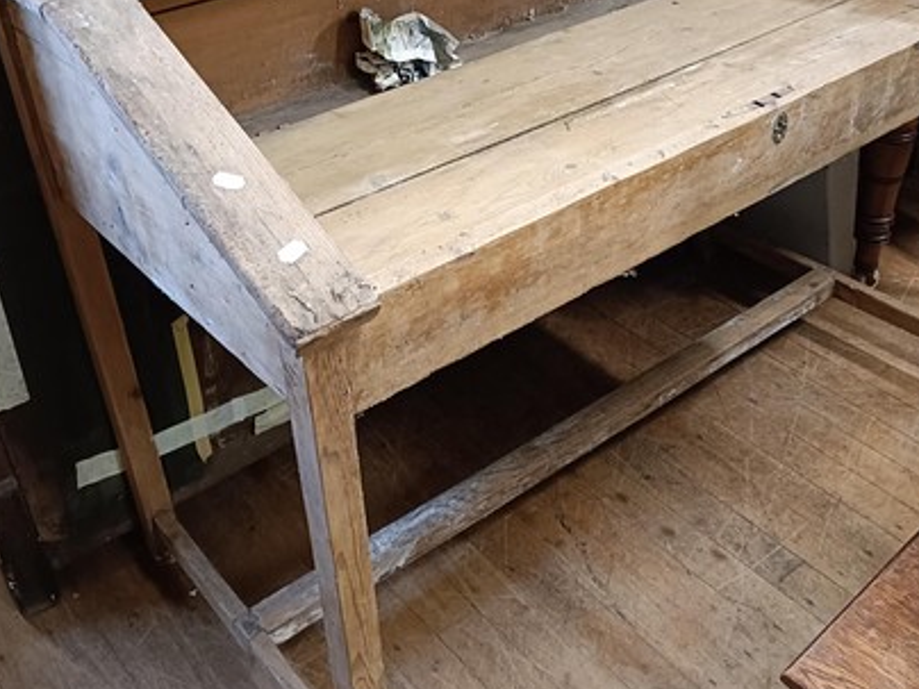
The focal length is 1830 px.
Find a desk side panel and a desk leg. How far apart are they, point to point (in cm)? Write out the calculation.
Desk side panel: pixel (178, 183), depth ≈ 204.6 cm
Desk leg: pixel (92, 299), depth ≈ 259.6 cm
Gap in the image plane ≈ 27.6 cm
Depth gap = 259.6 - 204.6 = 55.0 cm
Distance = √(gap in the image plane² + depth gap²) = √(27.6² + 55.0²) = 61.5 cm
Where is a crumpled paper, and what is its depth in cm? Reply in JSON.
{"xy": [403, 48], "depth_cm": 270.4}
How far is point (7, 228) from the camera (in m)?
2.586
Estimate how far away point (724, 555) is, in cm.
291.8
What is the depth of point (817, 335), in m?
3.465
